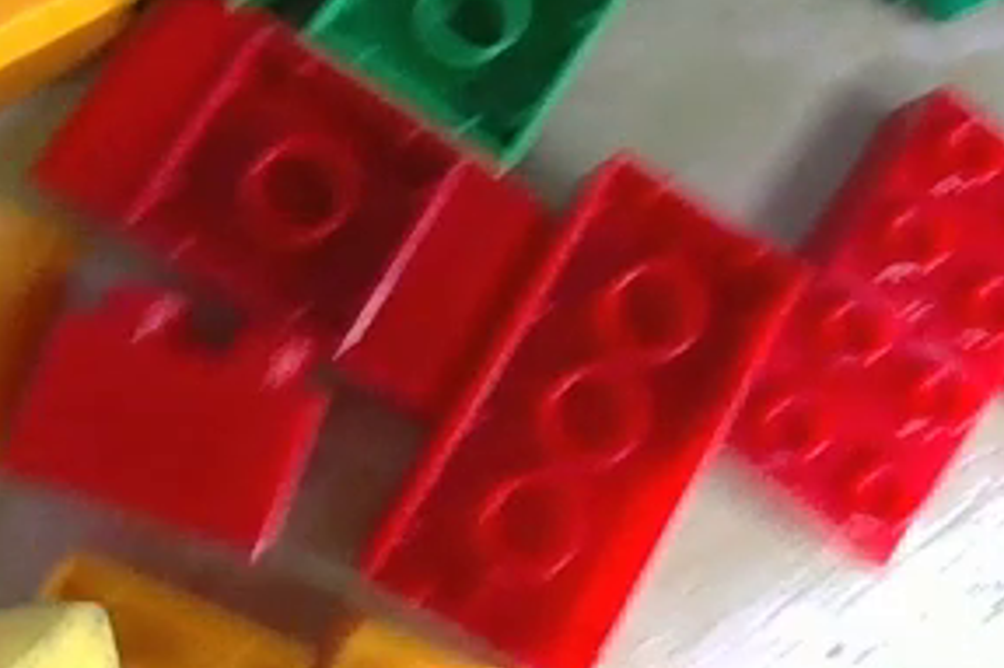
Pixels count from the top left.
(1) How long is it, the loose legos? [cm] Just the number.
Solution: 6.2
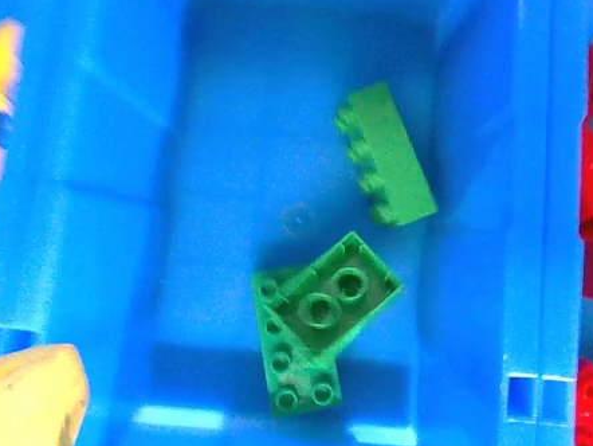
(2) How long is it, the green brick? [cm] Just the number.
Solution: 6.4
